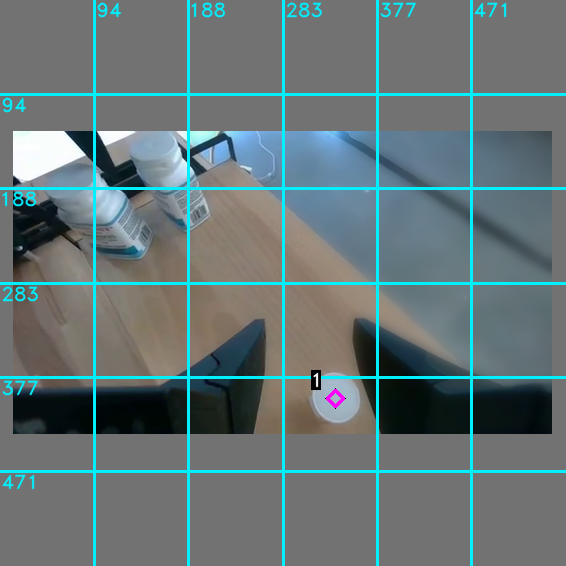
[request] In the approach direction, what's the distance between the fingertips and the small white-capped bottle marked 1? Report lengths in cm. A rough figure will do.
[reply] 2cm
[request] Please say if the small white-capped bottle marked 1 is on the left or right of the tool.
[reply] right
